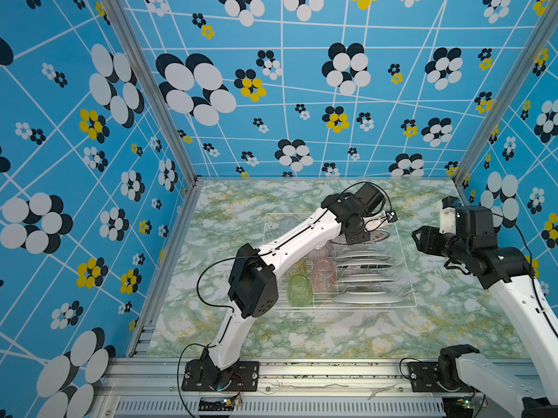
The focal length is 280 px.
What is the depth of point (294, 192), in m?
1.183
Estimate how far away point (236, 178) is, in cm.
124.9
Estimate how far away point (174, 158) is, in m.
1.133
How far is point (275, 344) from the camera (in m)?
0.805
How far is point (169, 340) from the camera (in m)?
0.816
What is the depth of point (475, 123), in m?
1.048
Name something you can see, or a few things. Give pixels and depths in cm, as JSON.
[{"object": "pink drinking glass", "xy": [320, 277], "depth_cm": 82.2}, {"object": "green drinking glass", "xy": [298, 296], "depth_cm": 79.5}]
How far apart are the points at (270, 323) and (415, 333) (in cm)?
43.6
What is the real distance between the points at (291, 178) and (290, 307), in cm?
59.0
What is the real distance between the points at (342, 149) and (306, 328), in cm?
69.5
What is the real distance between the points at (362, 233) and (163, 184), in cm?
76.6
